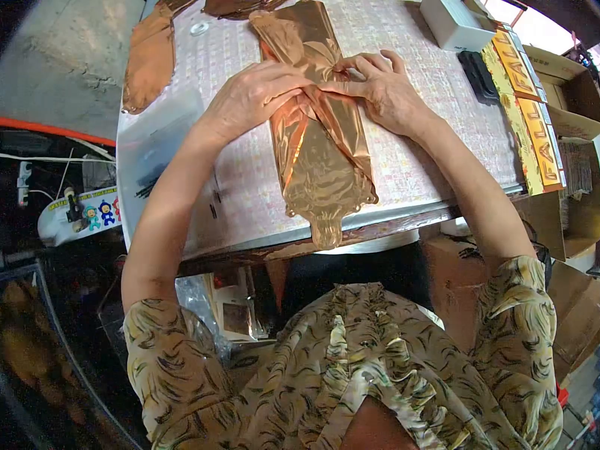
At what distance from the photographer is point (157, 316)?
0.645 ft

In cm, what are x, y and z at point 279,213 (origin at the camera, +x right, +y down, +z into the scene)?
(-2.8, -1.6, 32.1)

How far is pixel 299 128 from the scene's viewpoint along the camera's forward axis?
310 mm

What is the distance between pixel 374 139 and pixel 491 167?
0.202 m

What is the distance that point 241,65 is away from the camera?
319mm

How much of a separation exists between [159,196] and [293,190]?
17.8cm

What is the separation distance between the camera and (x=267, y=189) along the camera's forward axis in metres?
0.323

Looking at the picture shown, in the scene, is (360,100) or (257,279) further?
(257,279)

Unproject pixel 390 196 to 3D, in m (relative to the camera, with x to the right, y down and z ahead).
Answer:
(0.124, -0.040, 0.299)

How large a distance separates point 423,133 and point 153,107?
0.471 m

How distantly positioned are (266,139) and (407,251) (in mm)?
766

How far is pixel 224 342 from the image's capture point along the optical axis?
0.810m

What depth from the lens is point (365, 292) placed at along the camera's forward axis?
39.6cm

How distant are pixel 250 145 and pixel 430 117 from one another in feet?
0.836

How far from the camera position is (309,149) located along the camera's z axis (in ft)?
1.018

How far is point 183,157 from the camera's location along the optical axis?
0.250 m

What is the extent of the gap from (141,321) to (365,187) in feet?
1.037

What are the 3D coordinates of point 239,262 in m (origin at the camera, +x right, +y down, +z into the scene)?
(-0.090, 0.055, 0.333)

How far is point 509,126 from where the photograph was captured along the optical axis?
248mm
